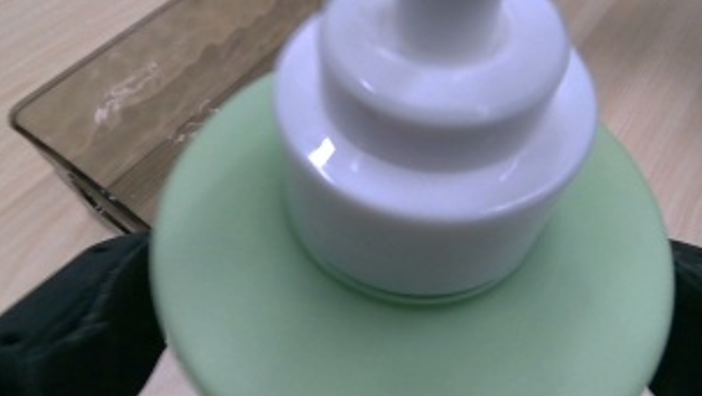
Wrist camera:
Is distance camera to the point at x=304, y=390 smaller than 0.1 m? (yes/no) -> yes
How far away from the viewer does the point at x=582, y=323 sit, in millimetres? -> I'd estimate 66 mm.
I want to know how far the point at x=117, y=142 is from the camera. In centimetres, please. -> Around 29.2 cm.
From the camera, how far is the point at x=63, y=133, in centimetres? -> The depth is 26.0 cm.
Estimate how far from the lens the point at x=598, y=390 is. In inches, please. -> Estimated at 2.5 in.
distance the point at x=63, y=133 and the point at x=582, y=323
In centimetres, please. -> approx 26.9 cm
